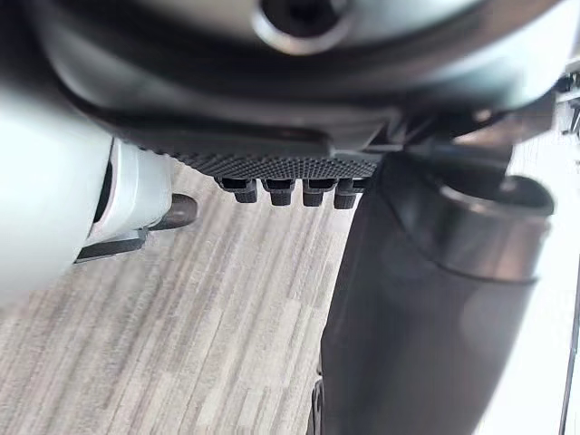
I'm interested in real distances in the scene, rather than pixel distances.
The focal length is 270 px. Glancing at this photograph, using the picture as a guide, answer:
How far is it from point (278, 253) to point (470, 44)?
668 mm

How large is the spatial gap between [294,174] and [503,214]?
0.173 ft

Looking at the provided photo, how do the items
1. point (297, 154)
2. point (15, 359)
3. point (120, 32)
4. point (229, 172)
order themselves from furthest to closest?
1. point (15, 359)
2. point (229, 172)
3. point (297, 154)
4. point (120, 32)

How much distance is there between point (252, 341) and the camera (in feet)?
2.17

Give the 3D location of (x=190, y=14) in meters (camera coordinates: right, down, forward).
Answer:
(-0.016, -0.032, 0.039)

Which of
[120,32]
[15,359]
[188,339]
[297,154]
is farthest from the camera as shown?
[188,339]

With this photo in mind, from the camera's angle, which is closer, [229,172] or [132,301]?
[229,172]

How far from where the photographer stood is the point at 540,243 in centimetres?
4.4

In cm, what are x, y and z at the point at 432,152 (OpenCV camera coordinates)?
(2.4, -1.5, 5.0)

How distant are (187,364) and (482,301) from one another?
658 mm

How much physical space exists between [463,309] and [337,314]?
0.090 feet

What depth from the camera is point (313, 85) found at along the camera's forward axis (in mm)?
45

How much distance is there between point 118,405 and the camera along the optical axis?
510 mm

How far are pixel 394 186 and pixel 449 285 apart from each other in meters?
0.02

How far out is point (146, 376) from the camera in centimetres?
53.5

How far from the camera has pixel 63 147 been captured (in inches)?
2.55

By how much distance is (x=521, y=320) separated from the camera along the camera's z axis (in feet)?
0.16

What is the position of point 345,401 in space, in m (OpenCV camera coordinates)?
(0.010, 0.039, 0.063)

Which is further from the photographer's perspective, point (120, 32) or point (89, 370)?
point (89, 370)

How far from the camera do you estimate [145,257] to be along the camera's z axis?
0.53 metres

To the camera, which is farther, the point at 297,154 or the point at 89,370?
the point at 89,370

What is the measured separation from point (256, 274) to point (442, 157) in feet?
2.09

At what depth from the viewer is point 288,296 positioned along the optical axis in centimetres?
71.6
